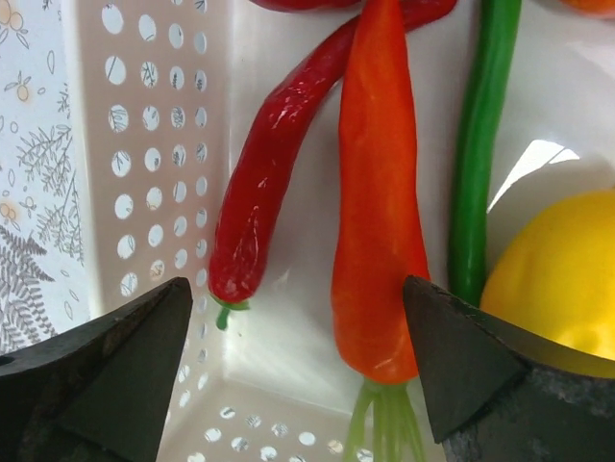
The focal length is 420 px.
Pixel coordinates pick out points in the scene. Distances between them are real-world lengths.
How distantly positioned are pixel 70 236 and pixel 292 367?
0.511 feet

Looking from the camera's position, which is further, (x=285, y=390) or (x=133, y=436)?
(x=285, y=390)

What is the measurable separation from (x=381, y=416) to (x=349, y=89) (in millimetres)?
146

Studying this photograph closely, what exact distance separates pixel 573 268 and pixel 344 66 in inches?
4.00

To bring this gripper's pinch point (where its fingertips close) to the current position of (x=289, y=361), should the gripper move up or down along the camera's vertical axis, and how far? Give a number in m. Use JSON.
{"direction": "down", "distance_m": 0.050}

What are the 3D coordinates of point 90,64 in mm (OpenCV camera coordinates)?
(-65, -49, 122)

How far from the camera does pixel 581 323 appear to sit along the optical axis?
12.4cm

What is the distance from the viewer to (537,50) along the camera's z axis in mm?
151

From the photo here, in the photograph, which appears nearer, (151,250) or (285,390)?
(151,250)

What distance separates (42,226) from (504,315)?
260 millimetres

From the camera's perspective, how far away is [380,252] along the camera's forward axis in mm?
147

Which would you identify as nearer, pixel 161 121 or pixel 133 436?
pixel 133 436

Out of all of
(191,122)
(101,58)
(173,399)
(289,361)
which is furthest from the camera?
(289,361)

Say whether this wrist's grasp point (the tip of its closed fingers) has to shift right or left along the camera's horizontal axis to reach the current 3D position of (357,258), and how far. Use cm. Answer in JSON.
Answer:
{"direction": "right", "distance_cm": 2.2}

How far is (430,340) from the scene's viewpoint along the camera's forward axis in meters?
0.119

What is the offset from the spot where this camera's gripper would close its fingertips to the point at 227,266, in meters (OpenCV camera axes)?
(-0.031, -0.005, 0.030)

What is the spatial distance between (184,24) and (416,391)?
18.4cm

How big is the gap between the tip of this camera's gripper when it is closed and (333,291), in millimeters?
19

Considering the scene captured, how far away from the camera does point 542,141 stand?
158 millimetres

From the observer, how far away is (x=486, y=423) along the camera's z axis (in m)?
0.084

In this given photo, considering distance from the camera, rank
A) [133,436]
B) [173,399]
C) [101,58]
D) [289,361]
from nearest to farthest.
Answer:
[133,436] < [101,58] < [173,399] < [289,361]

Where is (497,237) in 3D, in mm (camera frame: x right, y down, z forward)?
(78, 3, 172)

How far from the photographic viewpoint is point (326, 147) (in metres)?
0.185

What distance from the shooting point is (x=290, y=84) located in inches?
6.11

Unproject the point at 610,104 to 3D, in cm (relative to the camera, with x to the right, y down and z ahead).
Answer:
(10.7, -4.4, 14.7)

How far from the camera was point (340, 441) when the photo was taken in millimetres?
204

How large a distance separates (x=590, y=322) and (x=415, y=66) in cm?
11.0
